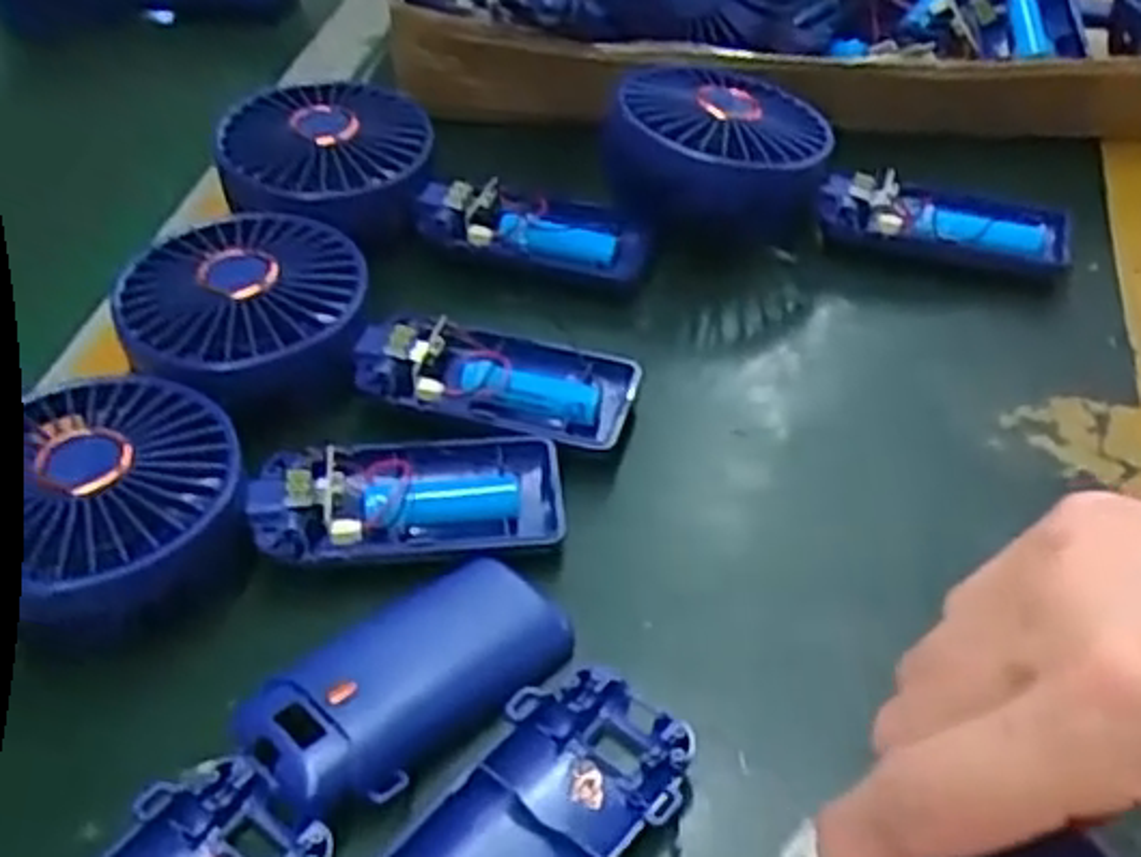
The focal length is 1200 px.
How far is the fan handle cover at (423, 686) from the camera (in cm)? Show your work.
Edges: (277, 794), (542, 594)
Actual span ≈ 9.1 cm
Span in the image = √((542 - 277)² + (794 - 594)²) = 332 px
Depth = focal length × actual span / span in the image = 1200 × 9.1 / 332 = 32.9 cm
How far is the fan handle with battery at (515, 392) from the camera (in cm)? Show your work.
Edges: (354, 349), (632, 412)
Actual span ≈ 9.9 cm
Span in the image = √((632 - 354)² + (412 - 349)²) = 285 px
Depth = focal length × actual span / span in the image = 1200 × 9.9 / 285 = 41.7 cm
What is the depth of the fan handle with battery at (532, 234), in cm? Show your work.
Edges: (415, 198), (650, 257)
Actual span ≈ 9.8 cm
Span in the image = √((650 - 415)² + (257 - 198)²) = 242 px
Depth = focal length × actual span / span in the image = 1200 × 9.8 / 242 = 48.6 cm
